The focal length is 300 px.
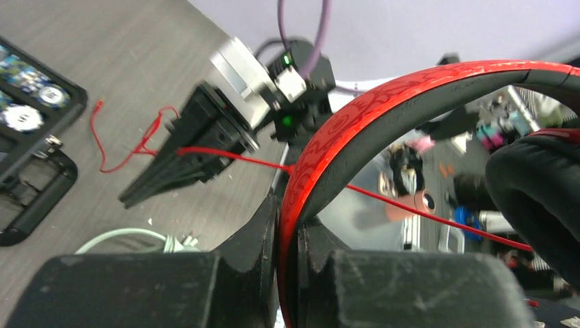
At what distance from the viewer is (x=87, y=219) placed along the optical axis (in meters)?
0.452

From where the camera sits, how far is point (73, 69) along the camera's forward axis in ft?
1.677

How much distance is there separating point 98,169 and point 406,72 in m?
0.723

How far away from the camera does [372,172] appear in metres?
0.977

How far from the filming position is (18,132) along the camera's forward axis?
0.395 m

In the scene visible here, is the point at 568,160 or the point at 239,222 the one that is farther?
the point at 239,222

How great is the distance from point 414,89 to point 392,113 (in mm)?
10

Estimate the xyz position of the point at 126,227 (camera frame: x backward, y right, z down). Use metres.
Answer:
(-0.482, -0.267, 0.102)

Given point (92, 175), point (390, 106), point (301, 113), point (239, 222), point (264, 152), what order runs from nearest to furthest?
point (390, 106) < point (301, 113) < point (92, 175) < point (239, 222) < point (264, 152)

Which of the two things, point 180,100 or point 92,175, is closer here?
point 92,175

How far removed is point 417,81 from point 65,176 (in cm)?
50.5

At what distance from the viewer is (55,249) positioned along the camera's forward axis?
41.7cm

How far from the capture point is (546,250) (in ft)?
0.448

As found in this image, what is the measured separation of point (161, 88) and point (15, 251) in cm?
36.1

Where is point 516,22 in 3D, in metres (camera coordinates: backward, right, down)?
(-0.610, 0.473, -0.300)

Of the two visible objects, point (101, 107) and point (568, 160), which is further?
point (101, 107)

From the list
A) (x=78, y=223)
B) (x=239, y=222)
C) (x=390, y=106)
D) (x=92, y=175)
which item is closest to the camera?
(x=390, y=106)

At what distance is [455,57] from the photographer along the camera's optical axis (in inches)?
17.02

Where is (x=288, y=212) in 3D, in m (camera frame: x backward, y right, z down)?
(-0.103, -0.001, 0.016)

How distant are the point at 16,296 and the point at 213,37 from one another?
0.630 meters

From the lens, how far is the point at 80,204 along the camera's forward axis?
45.3 cm

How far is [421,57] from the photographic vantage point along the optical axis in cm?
72.4

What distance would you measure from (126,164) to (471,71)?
1.784 ft
